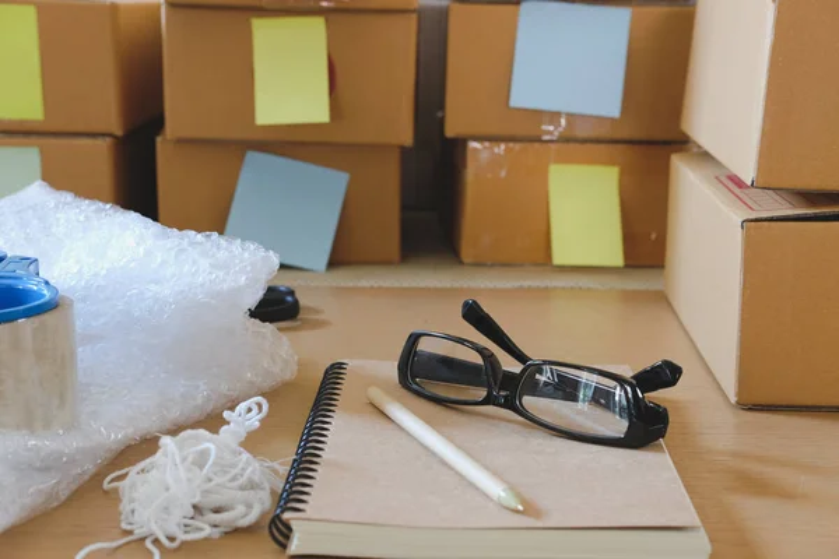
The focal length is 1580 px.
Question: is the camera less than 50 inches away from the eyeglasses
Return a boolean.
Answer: true

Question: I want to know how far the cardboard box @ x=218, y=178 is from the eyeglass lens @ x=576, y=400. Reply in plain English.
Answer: A straight line from the cardboard box @ x=218, y=178 to the eyeglass lens @ x=576, y=400 would be 16.1 inches long.

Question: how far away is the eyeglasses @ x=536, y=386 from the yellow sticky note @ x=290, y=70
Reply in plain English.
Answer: The yellow sticky note @ x=290, y=70 and the eyeglasses @ x=536, y=386 sit about 14.6 inches from each other.

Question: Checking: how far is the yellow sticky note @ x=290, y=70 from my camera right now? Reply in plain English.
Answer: From the viewpoint of this photo, the yellow sticky note @ x=290, y=70 is 43.3 inches away.

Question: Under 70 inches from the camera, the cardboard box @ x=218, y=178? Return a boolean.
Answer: true

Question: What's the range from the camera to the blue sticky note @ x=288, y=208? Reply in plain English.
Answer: The image puts the blue sticky note @ x=288, y=208 at a depth of 44.9 inches.

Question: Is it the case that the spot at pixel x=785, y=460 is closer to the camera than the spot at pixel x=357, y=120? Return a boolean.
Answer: true

